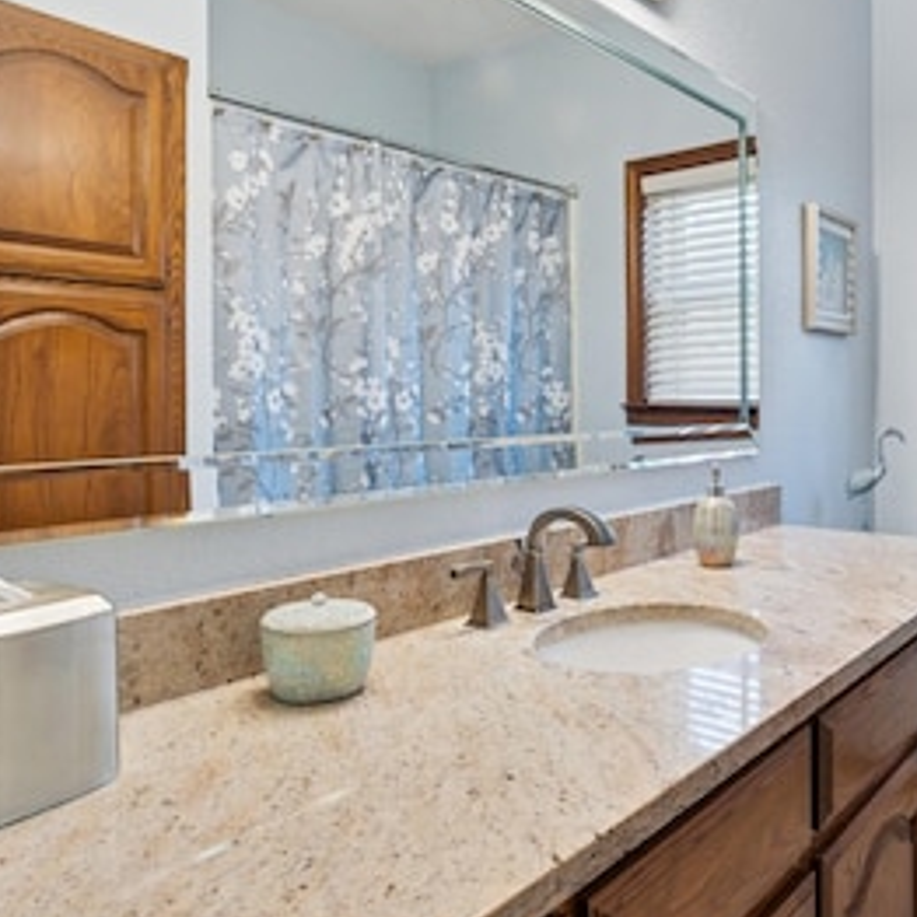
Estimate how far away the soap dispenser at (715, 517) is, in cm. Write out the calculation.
Edges: (716, 467), (715, 568)
True span ≈ 18.0 cm
Span in pixels = √((716 − 715)² + (568 − 467)²) = 101 px
Focal length ≈ 930 px
Distance = focal length × true span ÷ span in pixels = 930 × 18.0 ÷ 101 = 165.7 cm
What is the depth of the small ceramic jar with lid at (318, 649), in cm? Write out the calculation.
Edges: (260, 646), (375, 646)
True span ≈ 11.4 cm
Span in pixels = 375 − 260 = 115 px
Distance = focal length × true span ÷ span in pixels = 930 × 11.4 ÷ 115 = 92.2 cm
